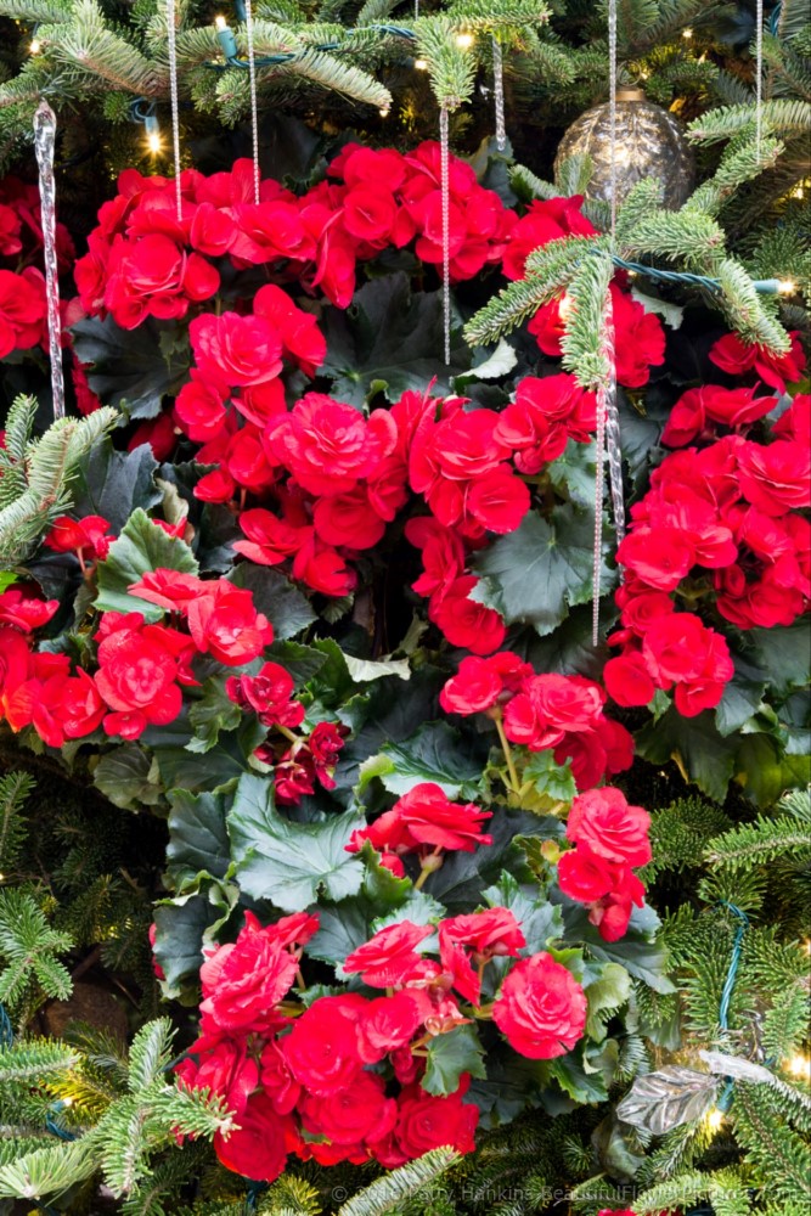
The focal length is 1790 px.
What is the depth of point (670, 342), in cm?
104.4
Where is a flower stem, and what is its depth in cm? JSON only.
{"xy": [508, 756], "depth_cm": 94.7}
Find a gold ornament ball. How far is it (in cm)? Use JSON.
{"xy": [634, 148], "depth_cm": 105.2}
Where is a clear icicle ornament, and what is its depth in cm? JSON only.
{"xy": [603, 454], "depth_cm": 97.3}
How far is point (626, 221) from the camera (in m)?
1.00
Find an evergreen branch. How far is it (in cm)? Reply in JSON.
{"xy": [530, 288], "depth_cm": 96.8}
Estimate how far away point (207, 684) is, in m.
0.94
